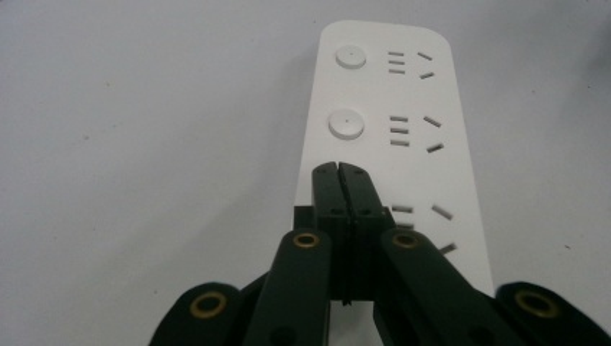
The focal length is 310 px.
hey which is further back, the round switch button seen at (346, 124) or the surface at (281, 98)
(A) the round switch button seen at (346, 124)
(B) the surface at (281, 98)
(B)

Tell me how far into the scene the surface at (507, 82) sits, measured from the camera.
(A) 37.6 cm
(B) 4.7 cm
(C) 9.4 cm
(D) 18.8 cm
(D)

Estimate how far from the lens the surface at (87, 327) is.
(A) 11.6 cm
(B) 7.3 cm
(A)

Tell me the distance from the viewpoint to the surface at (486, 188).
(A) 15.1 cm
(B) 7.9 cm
(A)

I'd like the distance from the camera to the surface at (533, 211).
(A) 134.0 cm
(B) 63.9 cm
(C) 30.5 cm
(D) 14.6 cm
(D)

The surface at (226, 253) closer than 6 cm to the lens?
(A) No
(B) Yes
(A)

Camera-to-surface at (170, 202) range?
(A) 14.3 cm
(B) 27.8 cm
(A)

